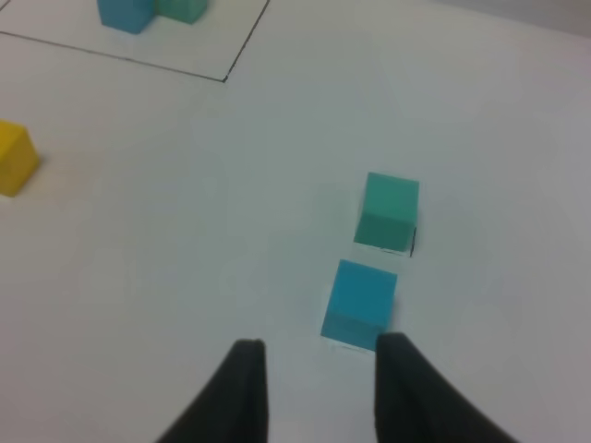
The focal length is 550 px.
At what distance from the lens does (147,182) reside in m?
0.45

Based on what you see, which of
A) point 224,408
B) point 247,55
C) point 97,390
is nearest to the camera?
point 224,408

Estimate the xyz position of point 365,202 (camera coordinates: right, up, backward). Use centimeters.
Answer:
(5.3, 1.7, -40.9)

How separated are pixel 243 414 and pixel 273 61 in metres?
0.52

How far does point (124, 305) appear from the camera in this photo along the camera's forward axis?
1.242 feet

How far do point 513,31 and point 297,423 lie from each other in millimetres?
509

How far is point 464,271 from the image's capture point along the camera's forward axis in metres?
0.42

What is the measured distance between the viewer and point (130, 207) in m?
0.43

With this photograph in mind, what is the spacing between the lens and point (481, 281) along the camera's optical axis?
16.29 inches

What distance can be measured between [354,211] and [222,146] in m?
0.13

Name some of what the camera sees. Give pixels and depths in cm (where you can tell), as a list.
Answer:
- yellow cube (14, 158)
- teal-green cube (388, 211): 40.5 cm
- sky-blue cube (360, 303): 35.5 cm

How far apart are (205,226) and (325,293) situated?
10.6 cm

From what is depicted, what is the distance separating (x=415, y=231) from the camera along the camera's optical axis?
0.44m

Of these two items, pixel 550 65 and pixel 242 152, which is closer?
pixel 242 152

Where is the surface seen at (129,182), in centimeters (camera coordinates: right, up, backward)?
(-13.2, 3.4, -44.9)

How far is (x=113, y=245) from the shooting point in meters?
0.41

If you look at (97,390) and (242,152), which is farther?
(242,152)

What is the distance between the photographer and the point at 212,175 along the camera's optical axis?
1.511 ft
